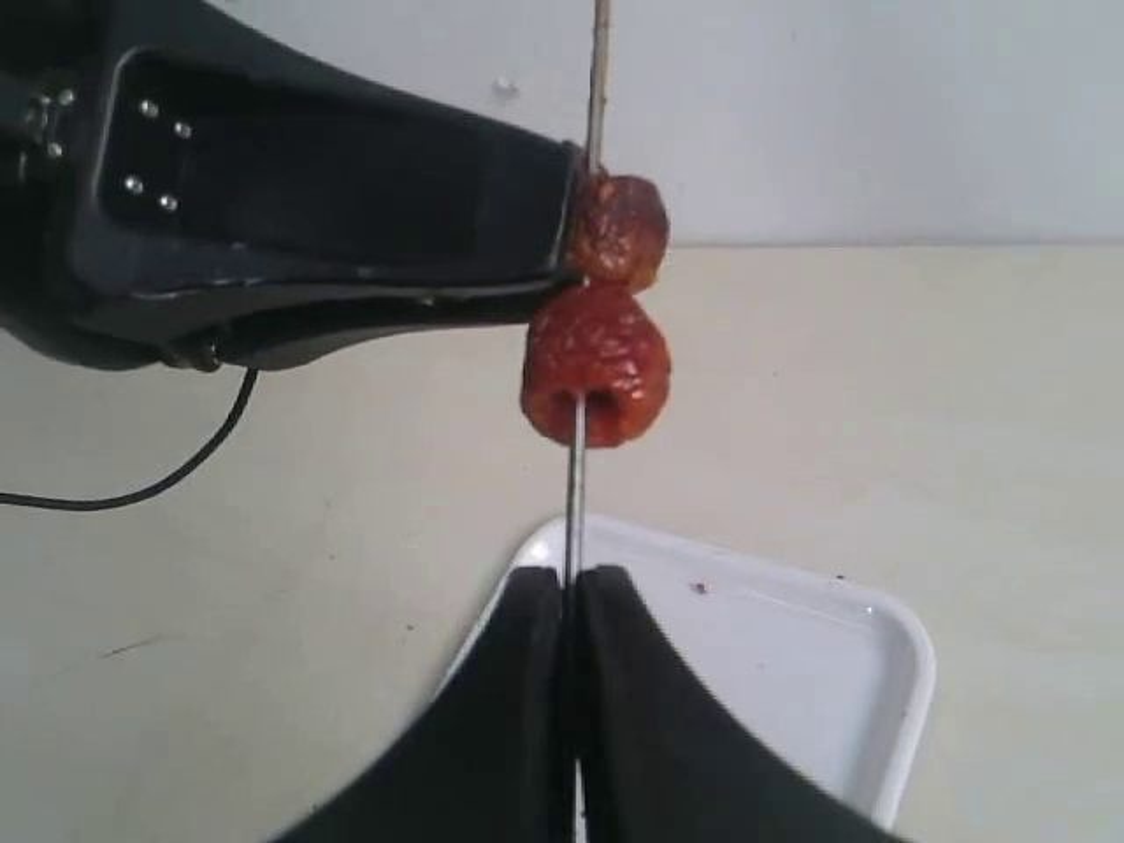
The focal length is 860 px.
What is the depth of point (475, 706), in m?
0.081
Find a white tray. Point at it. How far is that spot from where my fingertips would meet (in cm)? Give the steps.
Where the fingertips would meet: at (570, 631), depth ≈ 12.0 cm
White tray: at (821, 662), depth ≈ 33.3 cm
Forward = object depth − fingertip depth = 33.3 − 12.0 = 21.3 cm
Right of the fingertips ≈ 9.8 cm
Down from the fingertips ≈ 7.1 cm
Distance = √(forward² + right² + down²) = √(21.3² + 9.8² + 7.1²) = 24.5 cm
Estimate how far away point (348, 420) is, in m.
0.583
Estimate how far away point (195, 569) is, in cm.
55.0
